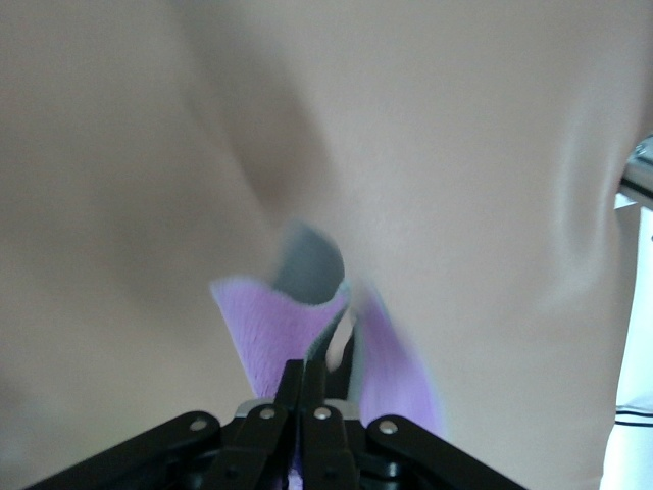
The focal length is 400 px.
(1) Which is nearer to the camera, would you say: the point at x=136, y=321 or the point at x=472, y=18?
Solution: the point at x=472, y=18
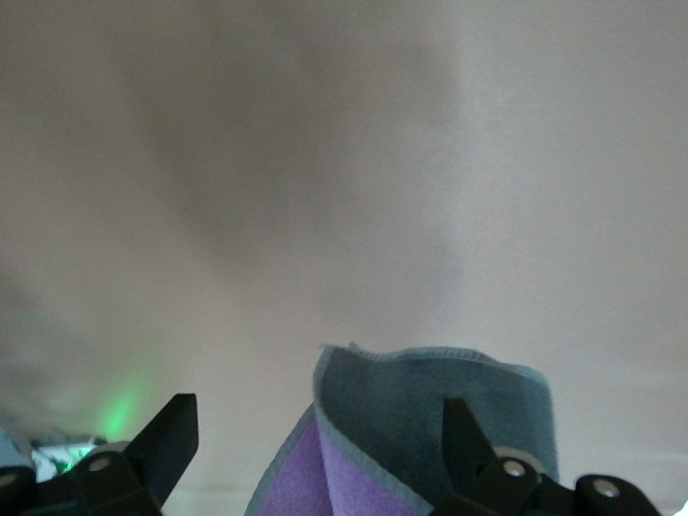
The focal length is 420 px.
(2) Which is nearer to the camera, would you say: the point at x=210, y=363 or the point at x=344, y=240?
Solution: the point at x=344, y=240
